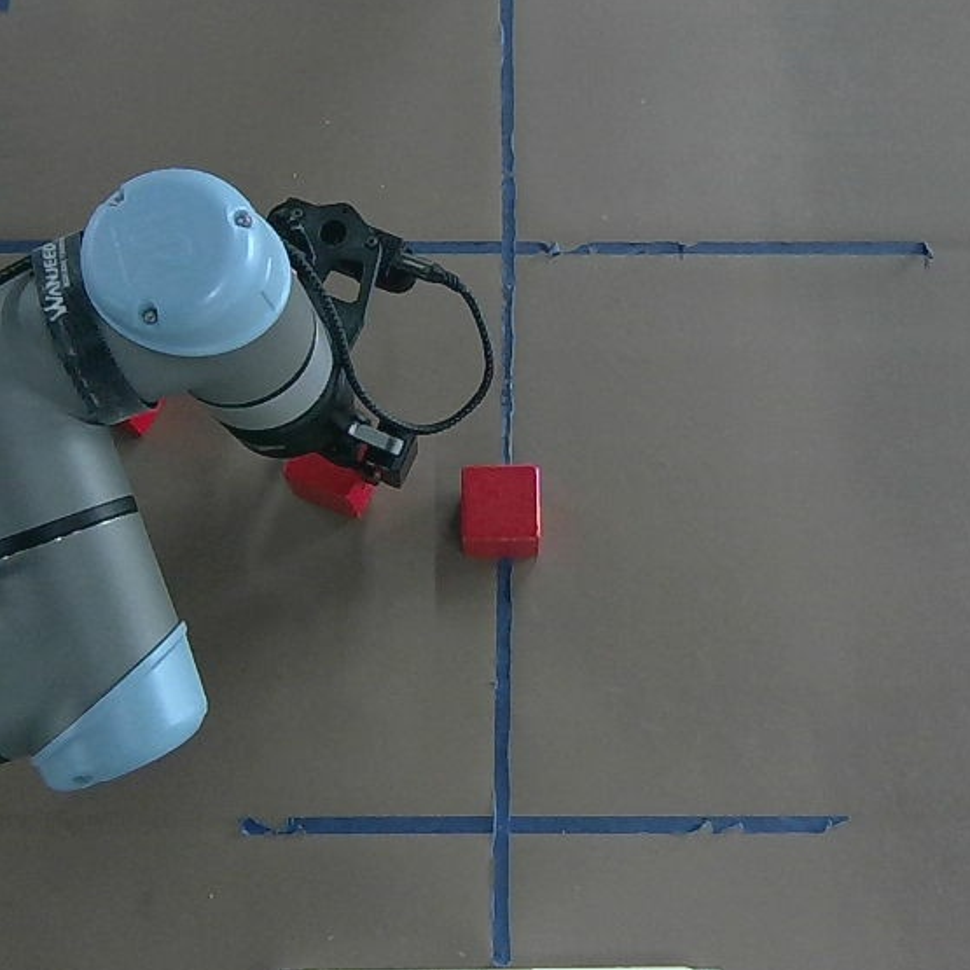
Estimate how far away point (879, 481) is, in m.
0.837
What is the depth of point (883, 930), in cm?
73.6
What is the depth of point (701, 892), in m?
0.741
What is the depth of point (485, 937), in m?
0.732
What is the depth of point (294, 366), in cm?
58.1
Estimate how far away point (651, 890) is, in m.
0.745
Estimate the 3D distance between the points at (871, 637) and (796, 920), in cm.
18.1
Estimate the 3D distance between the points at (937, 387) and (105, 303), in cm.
58.8
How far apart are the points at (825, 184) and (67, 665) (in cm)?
64.6
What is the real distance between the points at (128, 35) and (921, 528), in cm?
70.6
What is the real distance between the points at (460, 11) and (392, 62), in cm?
7.3
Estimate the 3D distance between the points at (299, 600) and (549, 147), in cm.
38.5
